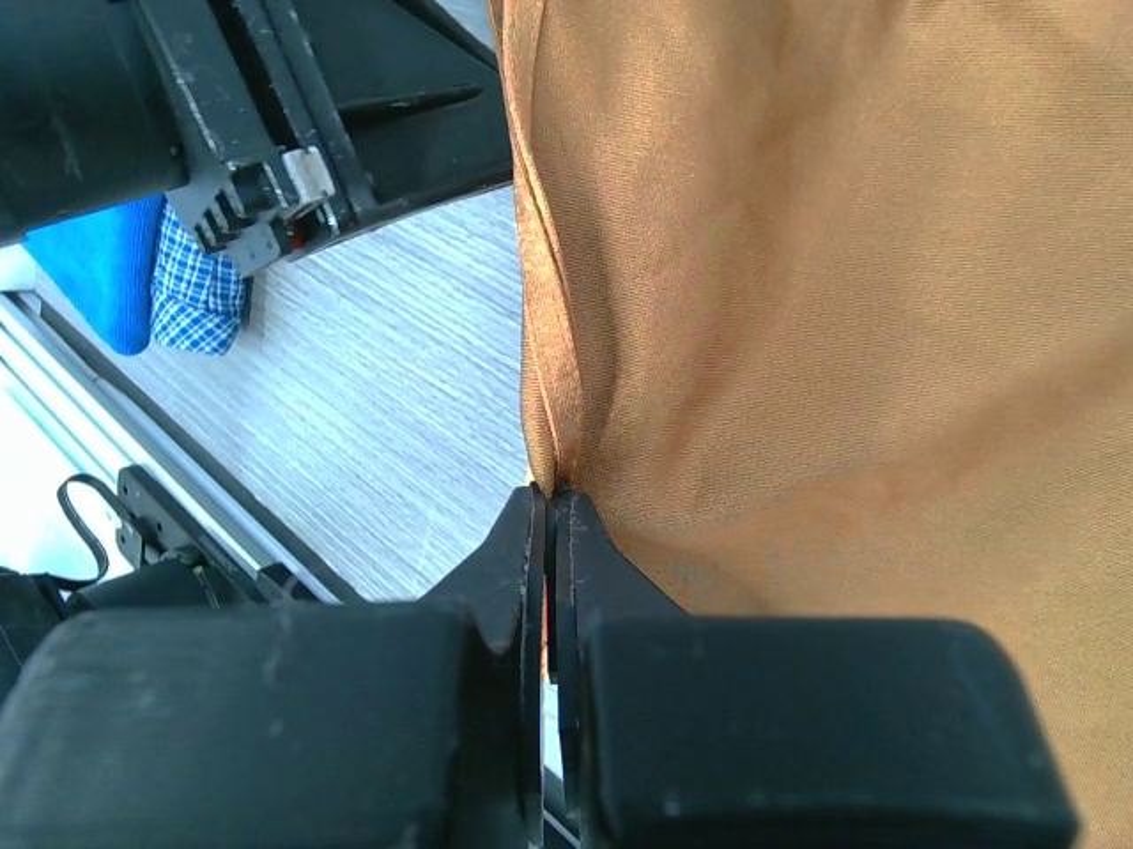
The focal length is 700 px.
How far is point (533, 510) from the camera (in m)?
0.126
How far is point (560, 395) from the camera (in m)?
0.135
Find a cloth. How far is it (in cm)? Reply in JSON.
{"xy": [199, 287], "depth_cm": 29.9}
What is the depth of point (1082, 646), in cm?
16.1
